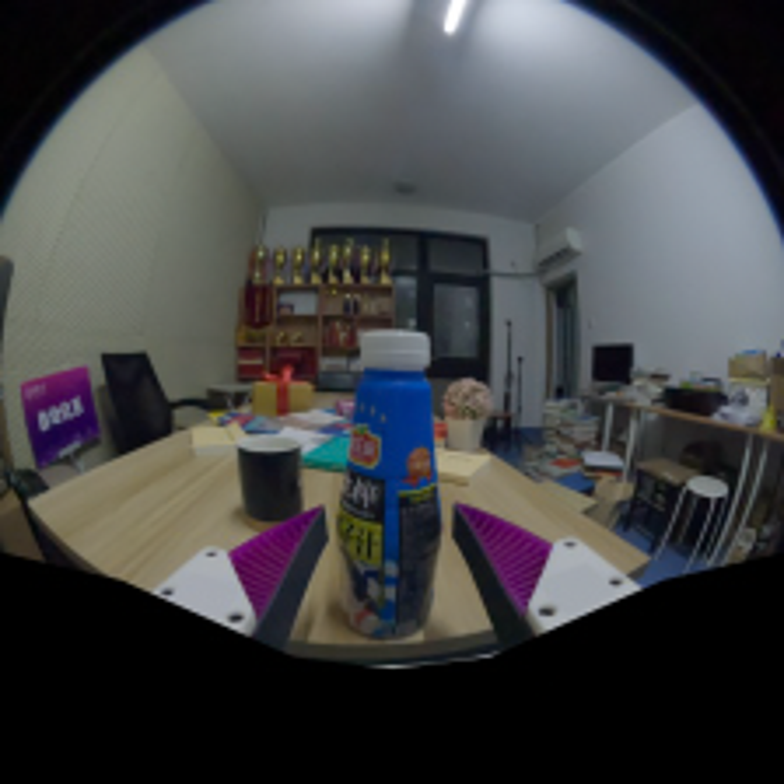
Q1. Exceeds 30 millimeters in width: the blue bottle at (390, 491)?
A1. Yes.

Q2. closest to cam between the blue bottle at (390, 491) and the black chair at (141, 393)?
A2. The blue bottle.

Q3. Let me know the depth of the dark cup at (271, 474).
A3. 30.6 centimeters.

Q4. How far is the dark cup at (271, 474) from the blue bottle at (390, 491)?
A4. 20.6 centimeters.

